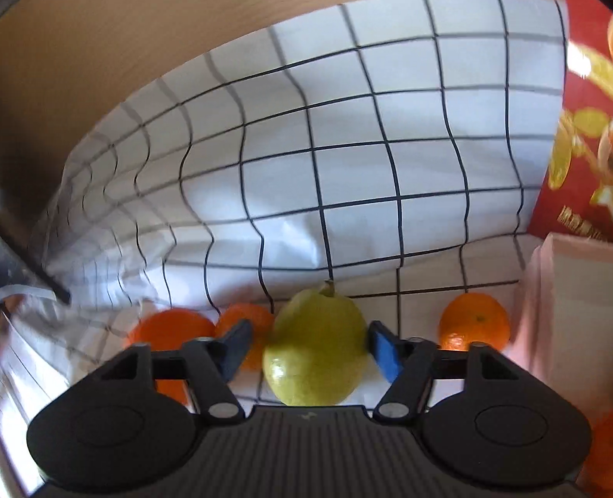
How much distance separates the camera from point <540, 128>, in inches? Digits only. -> 5.7
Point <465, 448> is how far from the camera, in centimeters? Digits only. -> 3.9
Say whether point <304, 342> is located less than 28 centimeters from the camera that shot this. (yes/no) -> yes
